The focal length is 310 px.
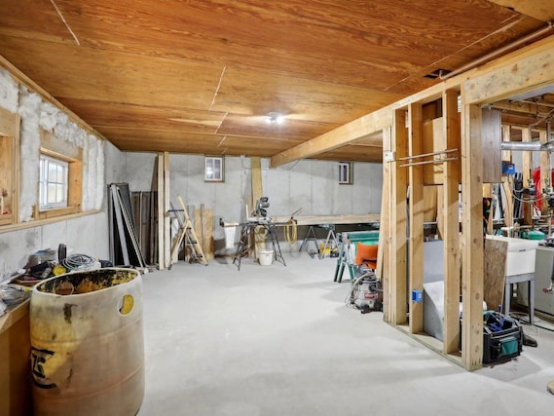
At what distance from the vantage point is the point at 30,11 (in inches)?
61.3

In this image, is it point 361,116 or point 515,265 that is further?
point 361,116

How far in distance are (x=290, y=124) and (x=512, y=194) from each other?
3.26 m

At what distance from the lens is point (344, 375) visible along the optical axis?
85.9 inches

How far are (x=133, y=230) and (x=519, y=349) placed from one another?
533cm

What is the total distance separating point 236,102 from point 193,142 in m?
2.44

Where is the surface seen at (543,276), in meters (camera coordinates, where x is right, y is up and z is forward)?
(2.87, -0.73, 3.23)

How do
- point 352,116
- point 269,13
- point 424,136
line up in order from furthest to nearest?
point 352,116 > point 424,136 > point 269,13

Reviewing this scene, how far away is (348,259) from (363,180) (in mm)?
4038

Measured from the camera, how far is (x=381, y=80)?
2479 millimetres

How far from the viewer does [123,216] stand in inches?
203

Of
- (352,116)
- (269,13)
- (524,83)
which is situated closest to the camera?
(269,13)

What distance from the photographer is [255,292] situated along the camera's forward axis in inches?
165

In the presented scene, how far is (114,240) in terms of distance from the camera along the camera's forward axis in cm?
509

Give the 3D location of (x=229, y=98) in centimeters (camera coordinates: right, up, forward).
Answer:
(-46, 105, 296)

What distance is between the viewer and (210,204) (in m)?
6.76

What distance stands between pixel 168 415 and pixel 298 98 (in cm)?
267

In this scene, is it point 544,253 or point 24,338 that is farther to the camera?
point 544,253

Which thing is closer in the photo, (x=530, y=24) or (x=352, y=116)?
(x=530, y=24)

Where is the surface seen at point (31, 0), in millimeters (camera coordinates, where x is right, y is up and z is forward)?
(-1159, 980, 1472)

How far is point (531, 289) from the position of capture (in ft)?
9.80

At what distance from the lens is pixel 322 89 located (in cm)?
268

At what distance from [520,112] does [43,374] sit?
4845 mm
